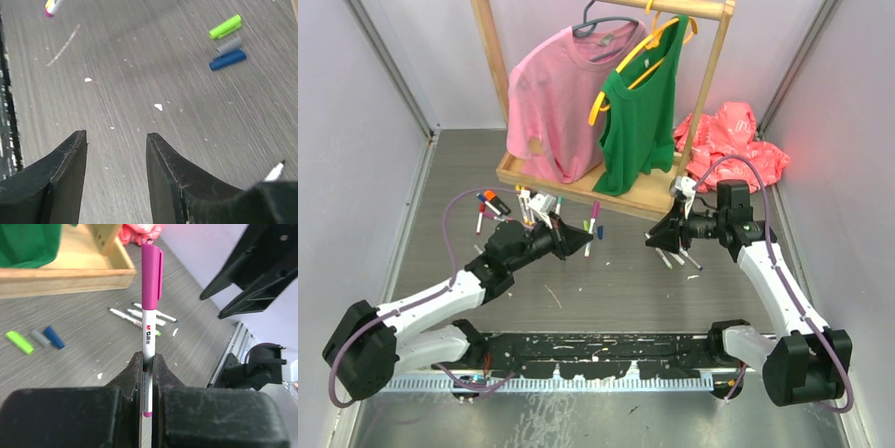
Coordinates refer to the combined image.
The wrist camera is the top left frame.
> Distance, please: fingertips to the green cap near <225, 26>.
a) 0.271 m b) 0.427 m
a) 0.271 m
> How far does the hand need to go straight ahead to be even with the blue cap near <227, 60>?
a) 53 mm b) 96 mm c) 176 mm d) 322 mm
c) 176 mm
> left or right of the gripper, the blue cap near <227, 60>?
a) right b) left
a) right
